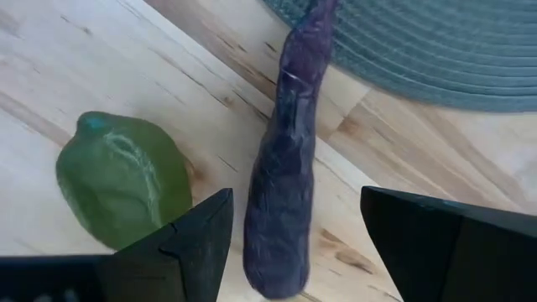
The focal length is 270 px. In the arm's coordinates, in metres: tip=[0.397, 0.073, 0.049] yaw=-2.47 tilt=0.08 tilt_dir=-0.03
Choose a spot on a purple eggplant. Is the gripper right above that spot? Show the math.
Purple eggplant: pixel (285, 184)
Going straight down, the gripper lands at: (299, 177)
Gap right in the picture ≈ -0.006 m
Gap up in the picture ≈ -0.003 m
Picture right, in the arm's axes = (cos(yaw), sin(yaw)) = (cos(-2.47), sin(-2.47)) = (-0.783, -0.622)
Picture up, in the arm's axes = (-sin(yaw), cos(yaw)) = (0.622, -0.783)
Move = gap right * picture right + gap up * picture up = -0.006 * (-0.783, -0.622) + (-0.003) * (0.622, -0.783) = (0.003, 0.006) m
New position = tip + move = (0.397, 0.073) + (0.003, 0.006) = (0.400, 0.079) m
Distance to move = sqrt(0.003^2 + 0.006^2) = 0.007 m
Lined up (within 0.02 m)? 0.007 < 0.02, so yes
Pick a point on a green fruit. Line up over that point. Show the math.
Green fruit: pixel (126, 181)
Going straight down, the gripper lands at: (299, 177)
Gap right in the picture ≈ -0.076 m
Gap up in the picture ≈ 0.002 m
Picture right, in the arm's axes = (cos(yaw), sin(yaw)) = (cos(-2.47), sin(-2.47)) = (-0.783, -0.622)
Picture up, in the arm's axes = (-sin(yaw), cos(yaw)) = (0.622, -0.783)
Move = gap right * picture right + gap up * picture up = -0.076 * (-0.783, -0.622) + 0.002 * (0.622, -0.783) = (0.061, 0.046) m
New position = tip + move = (0.397, 0.073) + (0.061, 0.046) = (0.458, 0.119) m
Distance to move = sqrt(0.061^2 + 0.046^2) = 0.076 m
Already lined up (within 0.02 m)? 0.076 >= 0.02, so no
